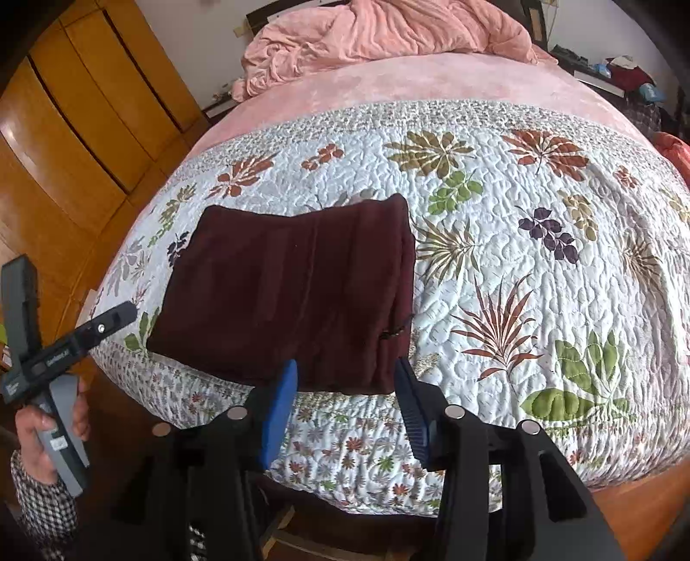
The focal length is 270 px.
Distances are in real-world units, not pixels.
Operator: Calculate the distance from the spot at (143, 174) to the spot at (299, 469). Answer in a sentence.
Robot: The real-world distance between the spot at (143, 174) and the spot at (299, 469) is approximately 206.3 centimeters.
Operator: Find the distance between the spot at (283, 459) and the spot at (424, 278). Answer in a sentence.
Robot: The real-world distance between the spot at (283, 459) and the spot at (424, 278) is approximately 21.9 centimeters.
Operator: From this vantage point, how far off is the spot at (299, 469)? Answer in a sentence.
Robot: The distance between the lens and the spot at (299, 469) is 19.2 centimeters.
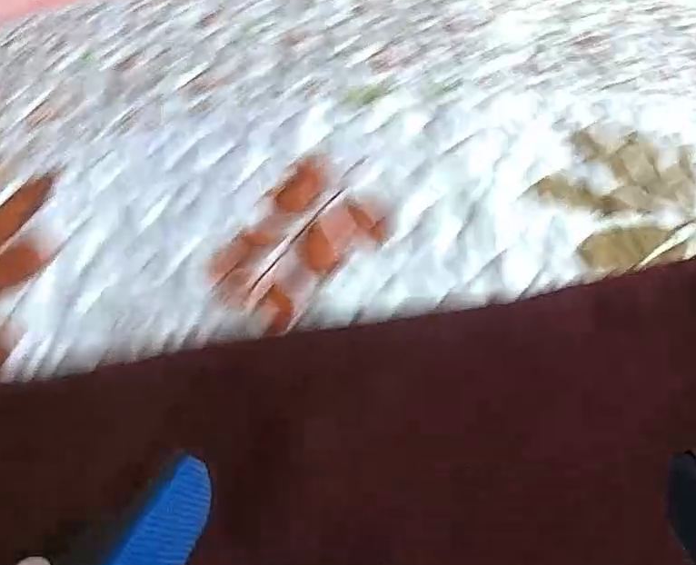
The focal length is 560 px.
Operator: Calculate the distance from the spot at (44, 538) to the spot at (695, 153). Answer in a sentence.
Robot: The real-world distance between the spot at (44, 538) and the spot at (695, 153) is approximately 37.0 centimeters.
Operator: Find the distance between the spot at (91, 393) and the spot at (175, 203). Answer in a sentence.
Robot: The real-world distance between the spot at (91, 393) and the spot at (175, 203) is approximately 9.0 centimeters.
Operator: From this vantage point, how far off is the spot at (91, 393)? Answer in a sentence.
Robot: The distance between the lens and the spot at (91, 393) is 18.3 centimeters.
